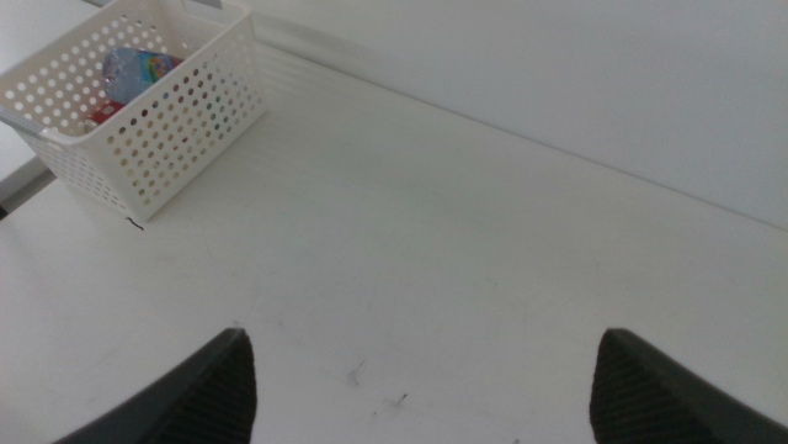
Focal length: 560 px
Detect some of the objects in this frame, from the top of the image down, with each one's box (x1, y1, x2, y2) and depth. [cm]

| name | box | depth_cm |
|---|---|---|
| white plastic basket | [0, 0, 265, 220] | 58.7 |
| clear plastic bottle | [102, 48, 182, 105] | 67.3 |
| red package | [84, 100, 123, 133] | 70.8 |

